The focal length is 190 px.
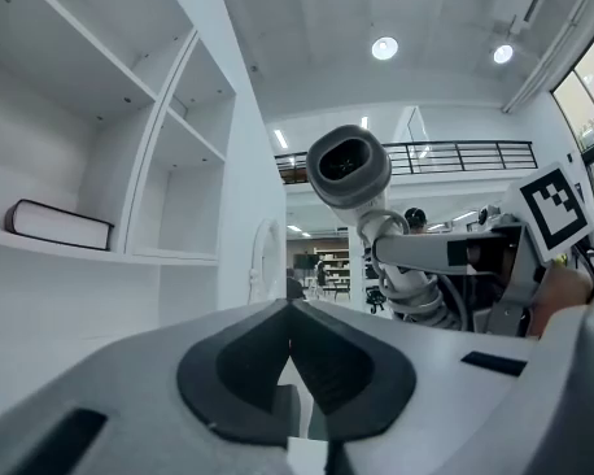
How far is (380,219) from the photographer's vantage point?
6.98 inches

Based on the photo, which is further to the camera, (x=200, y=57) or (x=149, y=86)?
(x=200, y=57)

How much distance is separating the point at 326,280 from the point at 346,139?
6.09 m

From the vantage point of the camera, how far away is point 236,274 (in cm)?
112.3

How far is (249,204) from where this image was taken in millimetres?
1303

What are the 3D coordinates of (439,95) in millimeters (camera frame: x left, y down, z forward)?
(-3630, -3345, 3484)

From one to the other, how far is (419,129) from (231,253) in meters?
5.49

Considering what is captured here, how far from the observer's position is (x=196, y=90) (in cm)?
54.7

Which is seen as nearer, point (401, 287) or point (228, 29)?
point (401, 287)

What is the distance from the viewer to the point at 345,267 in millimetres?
5931

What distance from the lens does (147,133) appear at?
0.28 m

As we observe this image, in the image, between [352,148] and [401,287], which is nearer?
[352,148]

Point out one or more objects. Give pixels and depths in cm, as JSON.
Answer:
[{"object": "hair dryer", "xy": [349, 168], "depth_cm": 14.9}]

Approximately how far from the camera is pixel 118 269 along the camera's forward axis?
441mm

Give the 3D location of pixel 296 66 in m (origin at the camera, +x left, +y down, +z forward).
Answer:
(-0.034, -4.207, 3.749)

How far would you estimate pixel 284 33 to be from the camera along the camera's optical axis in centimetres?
287.3

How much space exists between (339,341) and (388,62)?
5.96m

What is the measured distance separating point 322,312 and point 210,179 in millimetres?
583
